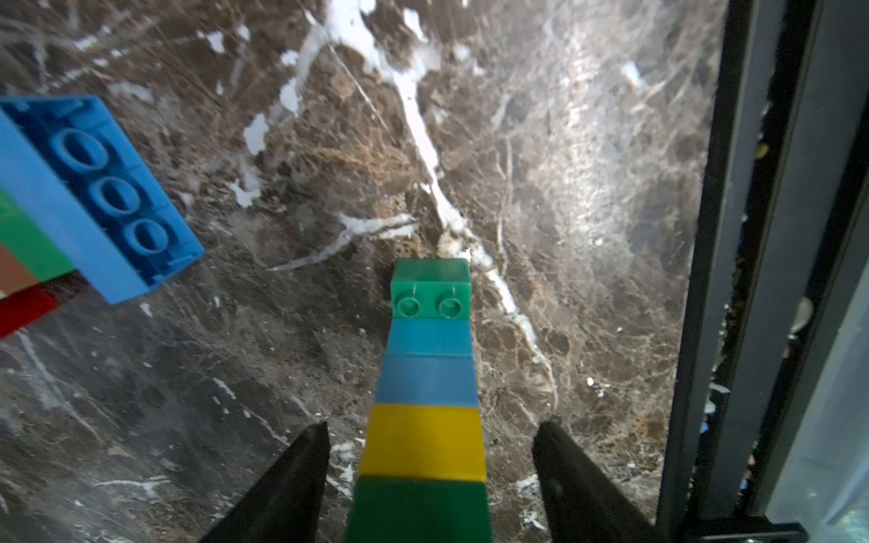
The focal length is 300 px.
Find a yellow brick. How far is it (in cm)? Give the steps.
Position in the image: (423, 442)
Edge pixels: (367, 439), (482, 445)
Apparent size = √((482 − 367)² + (445 − 439)²) = 115 px
Real size ≈ 3.1 cm
Depth = focal length × real size / apparent size = 300 × 3.1 / 115 = 8.1 cm
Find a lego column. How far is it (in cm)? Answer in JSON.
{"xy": [421, 485], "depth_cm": 7.3}
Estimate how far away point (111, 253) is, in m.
0.104
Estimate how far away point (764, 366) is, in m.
0.151
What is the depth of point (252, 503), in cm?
6.4
